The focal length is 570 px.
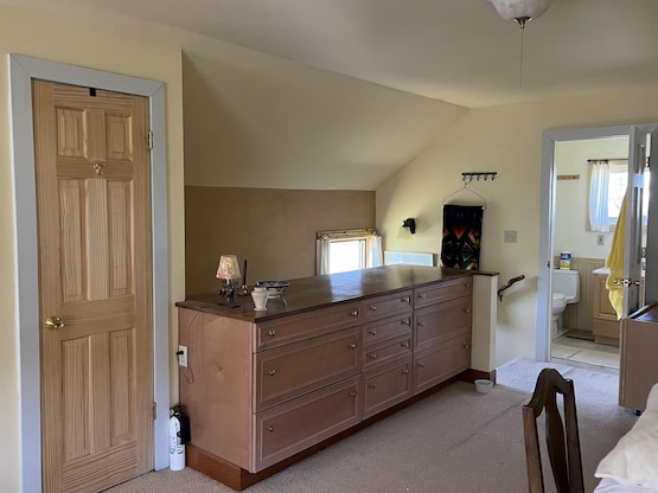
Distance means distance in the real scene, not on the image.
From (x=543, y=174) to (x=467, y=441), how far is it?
242 cm

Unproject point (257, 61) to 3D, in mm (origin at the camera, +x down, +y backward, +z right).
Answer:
(-1049, -3191, -403)

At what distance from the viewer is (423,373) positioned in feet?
12.6

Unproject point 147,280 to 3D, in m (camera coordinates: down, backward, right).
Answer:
(0.17, -2.80, -0.90)

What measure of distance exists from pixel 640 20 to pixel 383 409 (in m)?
2.46

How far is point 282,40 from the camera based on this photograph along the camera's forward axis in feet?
9.58

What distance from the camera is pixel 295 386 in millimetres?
2859

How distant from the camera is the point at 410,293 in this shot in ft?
11.9

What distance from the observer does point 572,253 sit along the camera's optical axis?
6.02m

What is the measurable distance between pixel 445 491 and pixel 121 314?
5.81 ft

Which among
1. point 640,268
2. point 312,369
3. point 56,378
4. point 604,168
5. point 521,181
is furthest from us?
point 604,168

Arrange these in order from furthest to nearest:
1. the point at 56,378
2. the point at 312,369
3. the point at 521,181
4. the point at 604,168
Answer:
the point at 604,168 > the point at 521,181 > the point at 312,369 > the point at 56,378

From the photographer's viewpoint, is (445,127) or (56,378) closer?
(56,378)

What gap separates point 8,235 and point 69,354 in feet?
1.97

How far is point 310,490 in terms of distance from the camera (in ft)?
9.11

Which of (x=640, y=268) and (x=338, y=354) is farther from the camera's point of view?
(x=640, y=268)

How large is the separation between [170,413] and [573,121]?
371 centimetres

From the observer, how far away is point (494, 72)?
12.2 ft

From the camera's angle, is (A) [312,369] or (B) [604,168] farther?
(B) [604,168]

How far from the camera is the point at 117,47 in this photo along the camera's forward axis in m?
2.60

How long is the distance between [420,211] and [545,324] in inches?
59.5

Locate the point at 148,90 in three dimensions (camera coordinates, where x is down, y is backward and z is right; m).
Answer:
(-0.75, -2.71, -0.87)

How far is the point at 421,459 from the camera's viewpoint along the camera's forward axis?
3122mm
